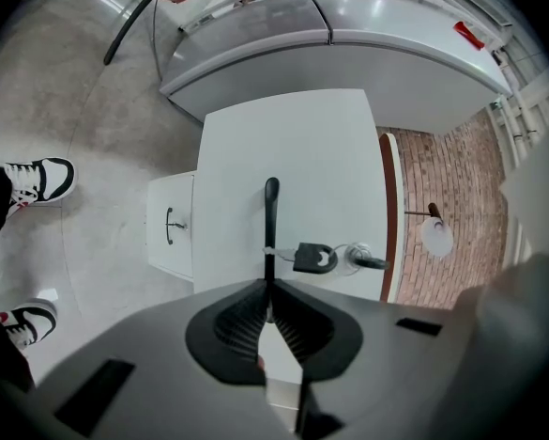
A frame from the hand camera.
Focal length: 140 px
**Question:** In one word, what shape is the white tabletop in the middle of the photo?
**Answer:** Rectangular

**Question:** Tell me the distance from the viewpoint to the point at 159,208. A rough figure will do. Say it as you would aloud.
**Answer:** forty centimetres

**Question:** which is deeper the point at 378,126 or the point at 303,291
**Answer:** the point at 378,126

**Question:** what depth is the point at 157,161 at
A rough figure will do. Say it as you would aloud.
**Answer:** forty-four centimetres

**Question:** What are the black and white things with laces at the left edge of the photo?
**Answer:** They are a pair of sneakers.

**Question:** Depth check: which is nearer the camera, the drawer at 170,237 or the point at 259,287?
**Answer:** the point at 259,287

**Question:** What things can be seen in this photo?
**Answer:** White tabletop, open drawer, shoes, lamp, brick wall, gripper

